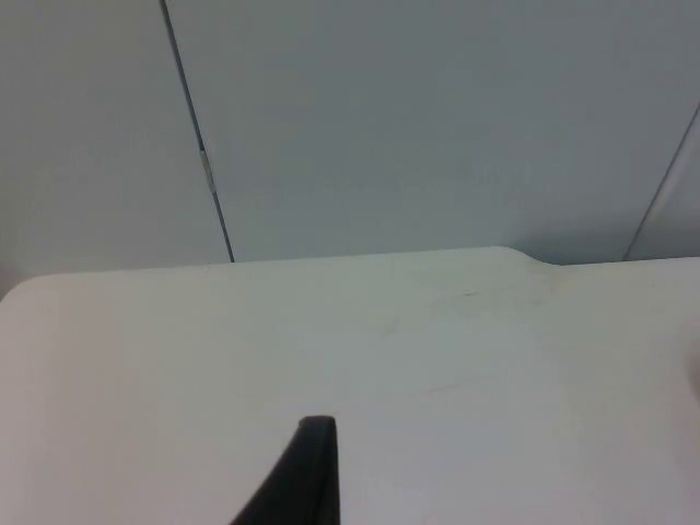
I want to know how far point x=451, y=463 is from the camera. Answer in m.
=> Around 0.525 m.
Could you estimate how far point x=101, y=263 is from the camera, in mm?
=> Around 633 mm.
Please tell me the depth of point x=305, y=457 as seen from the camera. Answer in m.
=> Around 0.093 m.
